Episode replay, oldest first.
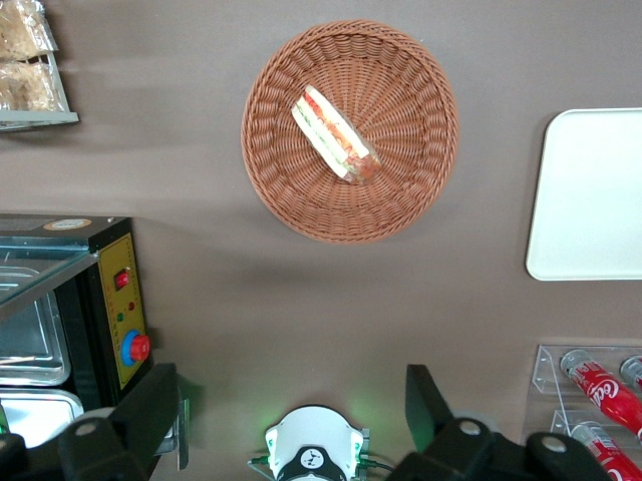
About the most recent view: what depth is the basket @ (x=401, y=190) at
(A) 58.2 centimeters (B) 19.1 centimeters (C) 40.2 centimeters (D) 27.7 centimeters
(A)
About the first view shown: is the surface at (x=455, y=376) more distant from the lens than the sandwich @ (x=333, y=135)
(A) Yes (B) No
(A)
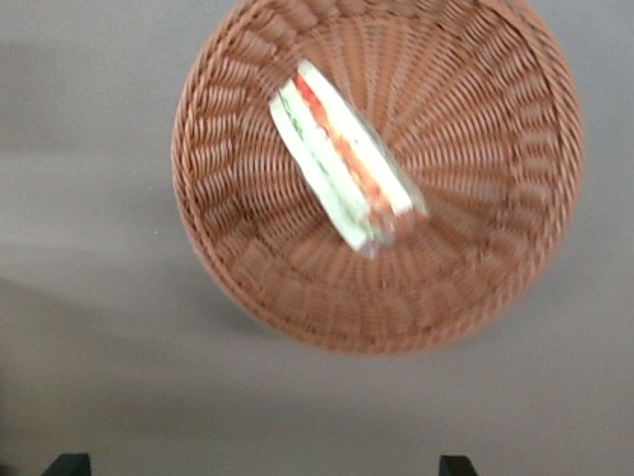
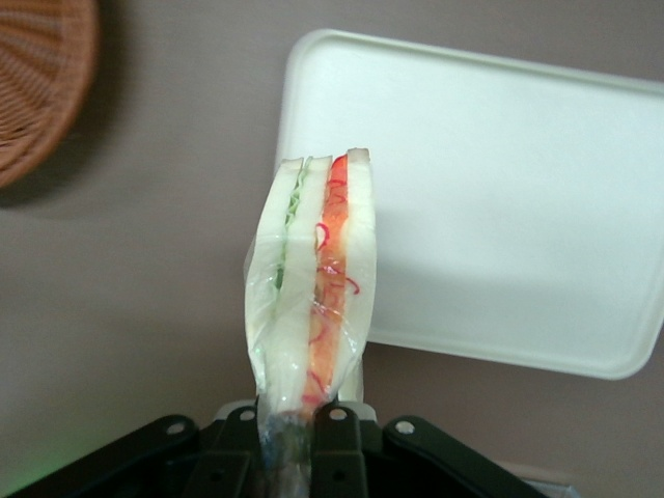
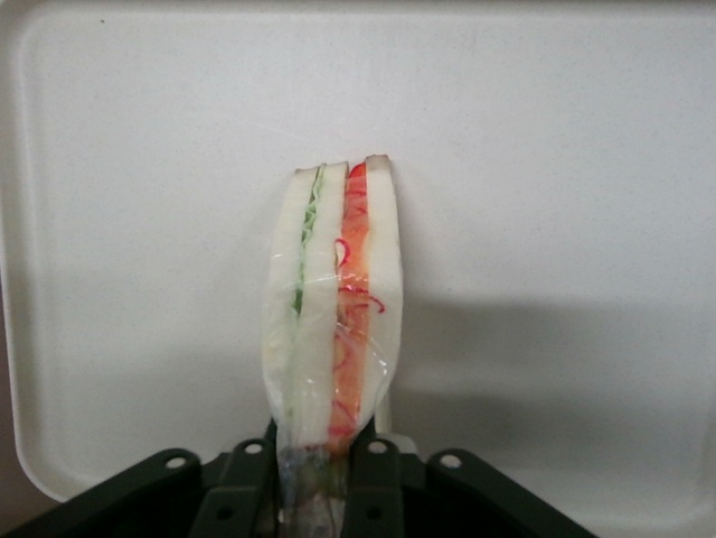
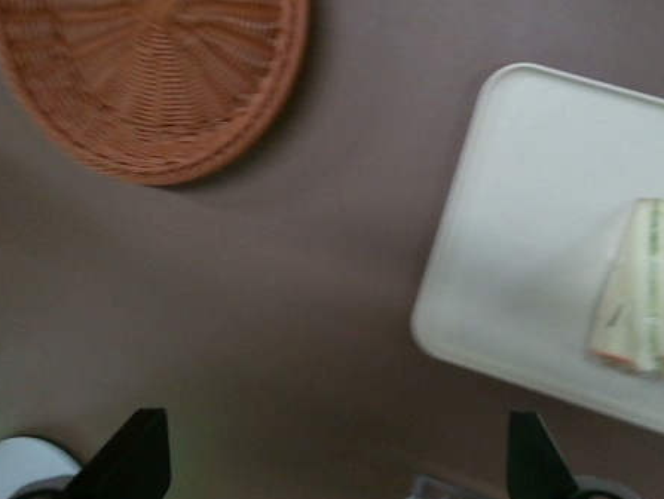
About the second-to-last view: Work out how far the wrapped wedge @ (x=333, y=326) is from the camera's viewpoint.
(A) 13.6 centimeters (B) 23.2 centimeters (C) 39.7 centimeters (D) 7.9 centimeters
(A)
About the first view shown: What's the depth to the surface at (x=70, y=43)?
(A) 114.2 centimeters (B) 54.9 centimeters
(B)
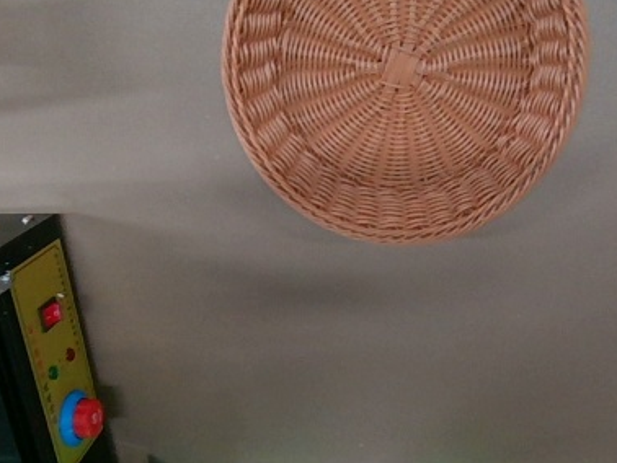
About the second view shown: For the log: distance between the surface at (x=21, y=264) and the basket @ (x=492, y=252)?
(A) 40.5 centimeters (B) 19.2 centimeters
(A)
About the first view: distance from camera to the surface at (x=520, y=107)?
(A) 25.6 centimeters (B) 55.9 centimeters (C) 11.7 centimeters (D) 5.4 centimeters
(B)
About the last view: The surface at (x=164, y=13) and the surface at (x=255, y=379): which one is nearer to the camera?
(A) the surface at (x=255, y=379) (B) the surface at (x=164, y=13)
(B)
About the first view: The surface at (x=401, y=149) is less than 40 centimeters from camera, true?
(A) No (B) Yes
(A)
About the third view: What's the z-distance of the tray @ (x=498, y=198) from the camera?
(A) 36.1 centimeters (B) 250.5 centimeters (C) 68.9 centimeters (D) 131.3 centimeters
(A)
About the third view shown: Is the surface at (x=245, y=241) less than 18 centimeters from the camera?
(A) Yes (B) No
(B)
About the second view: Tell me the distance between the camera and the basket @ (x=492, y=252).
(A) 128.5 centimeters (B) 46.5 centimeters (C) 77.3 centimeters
(B)
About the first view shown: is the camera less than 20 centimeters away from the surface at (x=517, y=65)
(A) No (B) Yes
(A)
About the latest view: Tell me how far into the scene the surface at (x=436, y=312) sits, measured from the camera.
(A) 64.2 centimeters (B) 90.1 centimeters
(A)
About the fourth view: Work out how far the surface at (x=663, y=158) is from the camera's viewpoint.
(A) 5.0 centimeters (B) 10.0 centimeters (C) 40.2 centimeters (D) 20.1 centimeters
(D)
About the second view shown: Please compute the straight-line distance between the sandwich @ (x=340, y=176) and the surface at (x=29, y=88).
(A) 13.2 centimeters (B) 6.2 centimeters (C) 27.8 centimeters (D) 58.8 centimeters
(C)
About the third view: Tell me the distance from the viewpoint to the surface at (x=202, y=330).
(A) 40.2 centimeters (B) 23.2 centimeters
(A)
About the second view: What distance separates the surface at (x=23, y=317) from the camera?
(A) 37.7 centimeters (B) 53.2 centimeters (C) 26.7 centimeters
(B)
